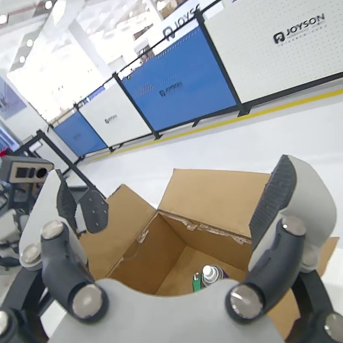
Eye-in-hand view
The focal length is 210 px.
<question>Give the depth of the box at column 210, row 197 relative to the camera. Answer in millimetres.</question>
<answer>The camera is 448 millimetres from the box at column 210, row 197.</answer>
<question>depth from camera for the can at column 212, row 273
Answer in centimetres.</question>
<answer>About 35.2 centimetres from the camera.</answer>
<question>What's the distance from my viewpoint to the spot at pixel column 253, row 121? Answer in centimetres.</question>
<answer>I'd estimate 214.1 centimetres.</answer>
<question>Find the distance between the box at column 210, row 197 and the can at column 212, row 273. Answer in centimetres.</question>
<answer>Best guess: 14.4 centimetres.</answer>
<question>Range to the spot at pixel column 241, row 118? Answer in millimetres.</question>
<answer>About 2338 millimetres from the camera.</answer>
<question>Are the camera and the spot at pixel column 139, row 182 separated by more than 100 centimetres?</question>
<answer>yes</answer>
